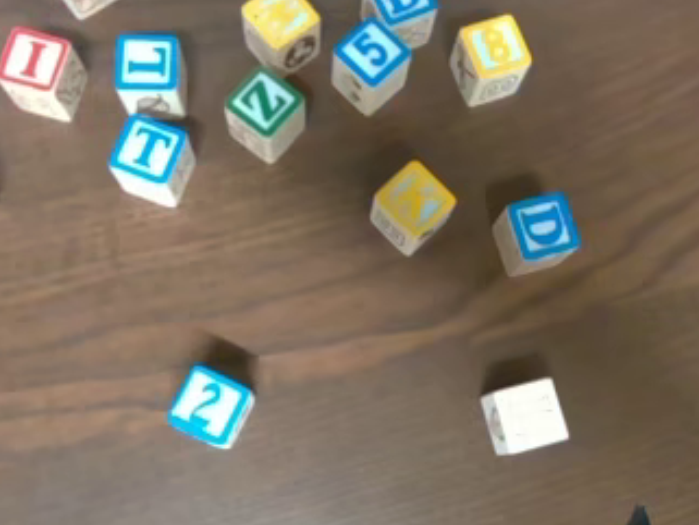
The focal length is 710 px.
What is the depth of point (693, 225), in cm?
38.6
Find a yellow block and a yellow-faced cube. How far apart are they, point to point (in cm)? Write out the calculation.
Yellow block: pixel (279, 9), depth ≈ 35.7 cm
Yellow-faced cube: pixel (414, 203), depth ≈ 34.6 cm
Offset in the image plane ≈ 12.2 cm
Depth offset = 35.7 - 34.6 = 1.1 cm
Straight-line distance = √(offset in the image plane² + depth offset²) = √(12.2² + 1.1²) = 12.2 cm
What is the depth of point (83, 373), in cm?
35.3
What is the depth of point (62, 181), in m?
0.367
